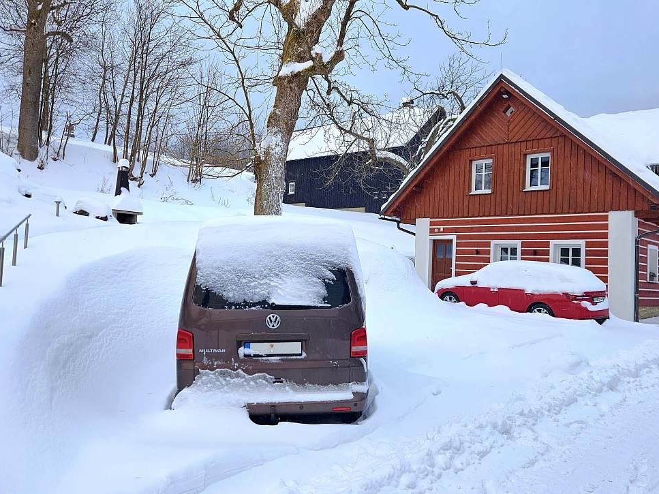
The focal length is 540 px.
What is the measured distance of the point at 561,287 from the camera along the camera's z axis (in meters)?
12.2

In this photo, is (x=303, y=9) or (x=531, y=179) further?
(x=531, y=179)

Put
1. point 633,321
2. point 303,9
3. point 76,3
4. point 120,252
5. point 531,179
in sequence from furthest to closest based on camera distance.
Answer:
point 76,3
point 531,179
point 633,321
point 303,9
point 120,252

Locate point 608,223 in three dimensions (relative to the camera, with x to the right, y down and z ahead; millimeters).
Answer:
(7752, -664, 14734)

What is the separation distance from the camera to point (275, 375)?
439 centimetres

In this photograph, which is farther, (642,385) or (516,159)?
(516,159)

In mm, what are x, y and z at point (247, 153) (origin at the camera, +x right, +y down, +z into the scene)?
(-1779, -2038, 11893)

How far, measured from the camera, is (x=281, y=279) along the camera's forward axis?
4512mm

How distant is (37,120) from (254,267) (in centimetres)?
2179

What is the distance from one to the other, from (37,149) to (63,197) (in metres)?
8.59

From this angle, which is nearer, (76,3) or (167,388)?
(167,388)

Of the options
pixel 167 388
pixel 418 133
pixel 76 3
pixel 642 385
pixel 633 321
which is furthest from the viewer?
pixel 418 133

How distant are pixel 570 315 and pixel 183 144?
10.7 metres

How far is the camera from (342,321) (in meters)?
4.46

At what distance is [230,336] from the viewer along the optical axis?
14.2ft

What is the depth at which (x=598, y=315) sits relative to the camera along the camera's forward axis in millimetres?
11872

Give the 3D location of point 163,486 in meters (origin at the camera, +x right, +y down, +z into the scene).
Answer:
(-1.00, 1.45, 3.32)

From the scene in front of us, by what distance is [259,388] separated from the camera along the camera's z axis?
4358 mm

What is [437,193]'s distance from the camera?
18725 millimetres

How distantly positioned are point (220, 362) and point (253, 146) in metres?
7.51

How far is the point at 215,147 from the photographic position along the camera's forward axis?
11.9 m

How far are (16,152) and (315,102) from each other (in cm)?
1825

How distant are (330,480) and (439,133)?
27.4m
